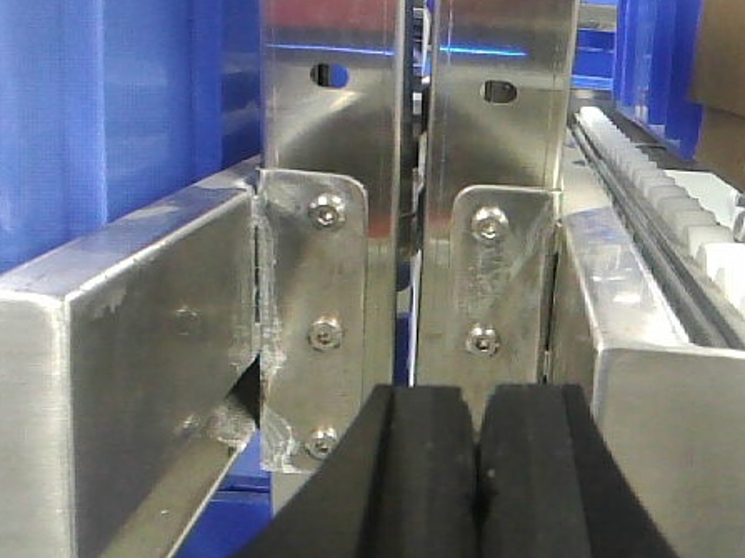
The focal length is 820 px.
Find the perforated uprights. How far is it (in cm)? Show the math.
Position in the image: (499, 27)
Edges: (425, 125), (565, 135)
Apparent size = sqrt((565 - 425)^2 + (135 - 125)^2) = 140 px
Actual size ≈ 4.7 cm
Distance = focal length * actual size / apparent size = 820 * 4.7 / 140 = 27.5 cm
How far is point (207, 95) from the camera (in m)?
0.31
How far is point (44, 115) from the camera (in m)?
0.21
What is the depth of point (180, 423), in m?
0.24
